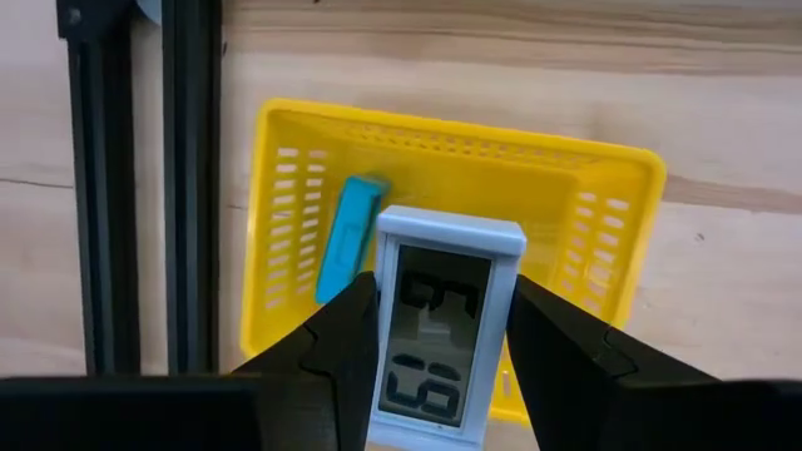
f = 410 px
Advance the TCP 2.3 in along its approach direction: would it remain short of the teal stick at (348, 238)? Yep.
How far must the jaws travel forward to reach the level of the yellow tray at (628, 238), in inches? Approximately 1.7 in.
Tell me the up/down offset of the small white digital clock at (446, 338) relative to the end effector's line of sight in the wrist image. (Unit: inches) Down: 0.1 in.
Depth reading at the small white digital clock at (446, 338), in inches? Approximately 3.8 in.
